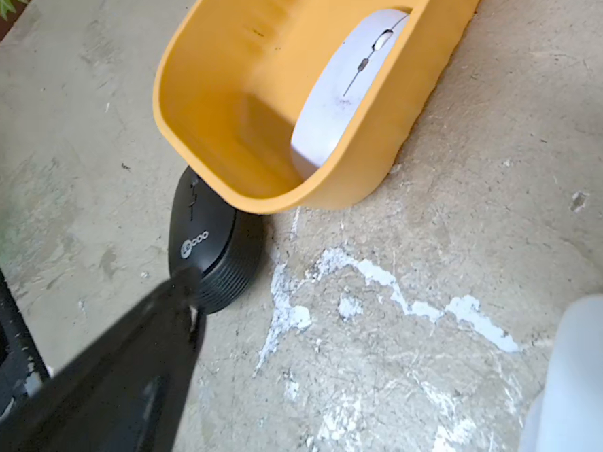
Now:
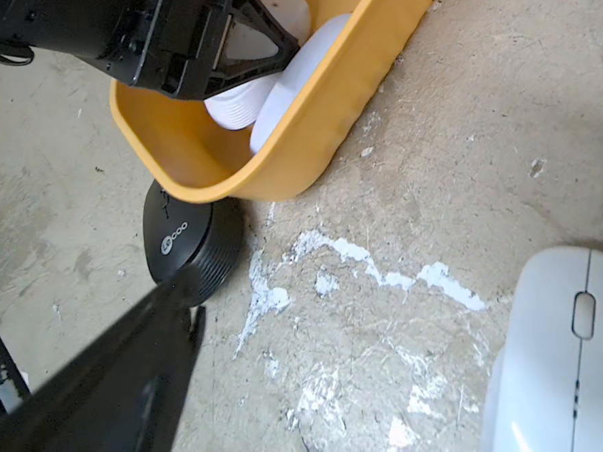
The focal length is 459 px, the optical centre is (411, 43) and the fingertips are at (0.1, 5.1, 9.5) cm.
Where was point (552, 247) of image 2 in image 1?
[596, 292]
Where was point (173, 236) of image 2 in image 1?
[193, 241]
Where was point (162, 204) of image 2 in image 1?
[188, 207]
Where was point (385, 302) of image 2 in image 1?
[410, 332]
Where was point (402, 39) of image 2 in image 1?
[447, 50]
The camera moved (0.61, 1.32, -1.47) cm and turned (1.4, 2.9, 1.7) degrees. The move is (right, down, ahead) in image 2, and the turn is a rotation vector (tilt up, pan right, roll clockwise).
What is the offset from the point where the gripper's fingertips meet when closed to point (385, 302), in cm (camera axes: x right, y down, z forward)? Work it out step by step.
Same point in image 1: (410, 332)
Lens distortion: small
Corrected for the turn = (410, 332) rotated by (-1.4, -2.9, -1.7) degrees = (395, 348)
Shift in y = 348 - 302 = 46 px
Pixels from centre = 348 - 43 = 305 px
Depth = (focal length · move down - pixels from centre · move ahead) / shift = (459 · 1.32 - 305 · (-1.47)) / 46 = (605.88 - (-448.35)) / 46 = 1054.23 / 46 = 22.9 cm
Right of the camera ≈ -1.3 cm
Down from the camera ≈ 12.1 cm
From the fingertips = (right, down, depth) - fingertips = (-1.3, 12.1, 22.9) - (0.1, 5.1, 9.5) = (-1.4, 7.0, 13.4) cm
Would the fingertips close on that exact spot? no
